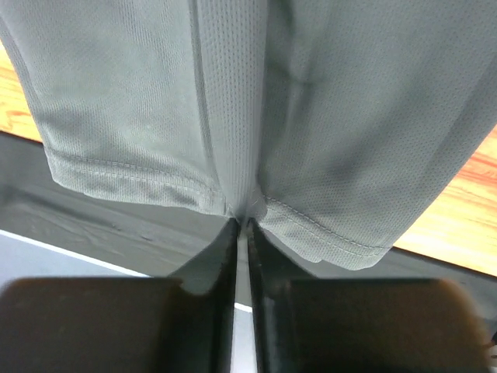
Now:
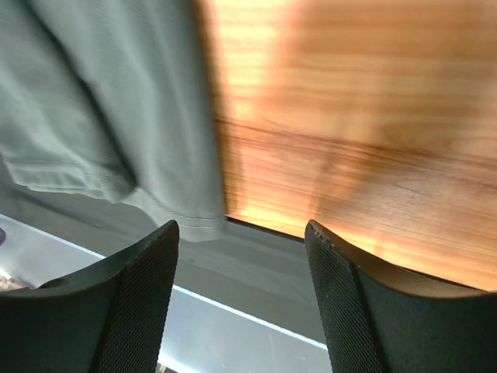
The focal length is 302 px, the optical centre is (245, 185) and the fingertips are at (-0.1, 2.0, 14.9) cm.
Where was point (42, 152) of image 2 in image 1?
[129, 153]
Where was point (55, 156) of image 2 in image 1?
[155, 162]
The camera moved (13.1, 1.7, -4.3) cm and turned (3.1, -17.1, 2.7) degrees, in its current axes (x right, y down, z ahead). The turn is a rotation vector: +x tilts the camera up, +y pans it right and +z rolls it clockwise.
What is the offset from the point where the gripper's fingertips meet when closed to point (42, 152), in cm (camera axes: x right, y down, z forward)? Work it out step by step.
Same point in image 1: (129, 153)
Lens distortion: small
Corrected for the turn = (129, 153) rotated by (-3.1, 17.1, -2.7) degrees = (224, 174)
Disparity in x = 224 - 42 = 182 px
Pixels from centre = 224 - 245 = -21 px
Depth = (focal length · move right - pixels from centre · move ahead) / disparity = (302 · 13.1 - (-21) · (-4.3)) / 182 = (3956.2 - 90.3) / 182 = 3865.9 / 182 = 21.2 cm
Right of the camera ≈ -14.4 cm
Down from the camera ≈ -2.3 cm
From the fingertips = (right, down, depth) - fingertips = (-14.4, -2.3, 21.2) - (-0.1, 2.0, 14.9) = (-14.3, -4.3, 6.3) cm
Between the fingers? no
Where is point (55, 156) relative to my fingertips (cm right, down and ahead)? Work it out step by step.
Same point in image 1: (155, 162)
Lens distortion: small
Corrected for the turn = (155, 162) rotated by (-3.1, 17.1, -2.7) degrees = (247, 181)
Disparity in x = 247 - 55 = 192 px
Pixels from centre = 247 - 245 = 2 px
Depth = (focal length · move right - pixels from centre · move ahead) / disparity = (302 · 13.1 - 2 · (-4.3)) / 192 = (3956.2 - (-8.6)) / 192 = 3964.8 / 192 = 20.7 cm
Right of the camera ≈ -13.2 cm
Down from the camera ≈ -2.0 cm
From the fingertips = (right, down, depth) - fingertips = (-13.2, -2.0, 20.7) - (-0.1, 2.0, 14.9) = (-13.1, -4.0, 5.8) cm
Between the fingers? no
